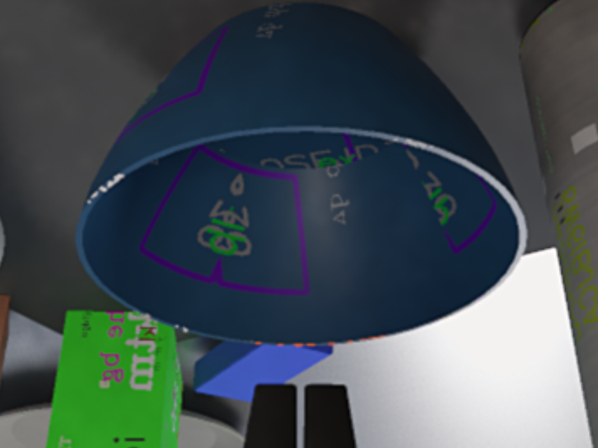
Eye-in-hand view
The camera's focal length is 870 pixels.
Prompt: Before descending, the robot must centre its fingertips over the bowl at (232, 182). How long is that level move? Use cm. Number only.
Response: 7.7

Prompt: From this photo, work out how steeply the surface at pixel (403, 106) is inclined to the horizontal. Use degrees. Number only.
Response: 75

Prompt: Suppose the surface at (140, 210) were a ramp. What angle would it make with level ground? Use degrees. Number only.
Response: 69

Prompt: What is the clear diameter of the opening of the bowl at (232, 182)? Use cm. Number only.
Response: 11.3

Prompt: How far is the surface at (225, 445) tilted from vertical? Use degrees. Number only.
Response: 70

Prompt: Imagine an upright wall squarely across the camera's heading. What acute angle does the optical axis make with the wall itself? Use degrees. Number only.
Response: 59

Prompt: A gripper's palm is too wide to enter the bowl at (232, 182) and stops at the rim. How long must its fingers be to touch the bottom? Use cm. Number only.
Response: 5.3

